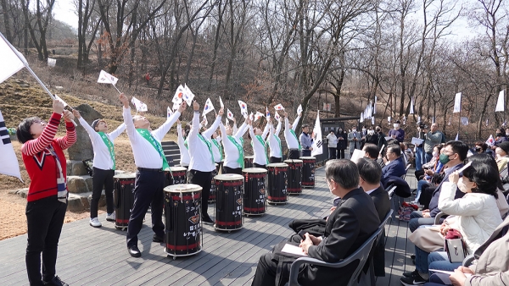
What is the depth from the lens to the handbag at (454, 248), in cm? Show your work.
Edges: (450, 228), (460, 262)
Real size across the line of sight ≈ 32.3 cm
Size in pixels = √((460 - 450)² + (262 - 228)²) = 35 px
Focal length ≈ 360 px
Depth = focal length × real size / size in pixels = 360 × 32.3 / 35 = 332.2 cm
